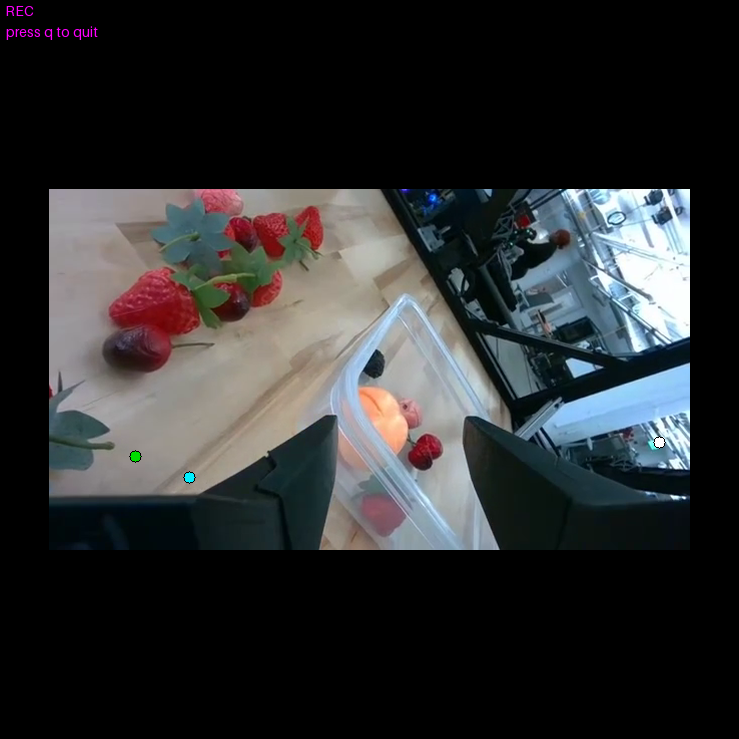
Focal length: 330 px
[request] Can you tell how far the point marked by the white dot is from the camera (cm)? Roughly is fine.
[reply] About 279 centimeters.
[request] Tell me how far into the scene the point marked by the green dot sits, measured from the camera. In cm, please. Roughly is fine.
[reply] Its depth is about 13 centimeters.
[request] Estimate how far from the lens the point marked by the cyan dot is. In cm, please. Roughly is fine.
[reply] About 15 centimeters.
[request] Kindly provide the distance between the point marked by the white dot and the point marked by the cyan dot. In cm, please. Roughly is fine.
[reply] Looks like 374 centimeters.
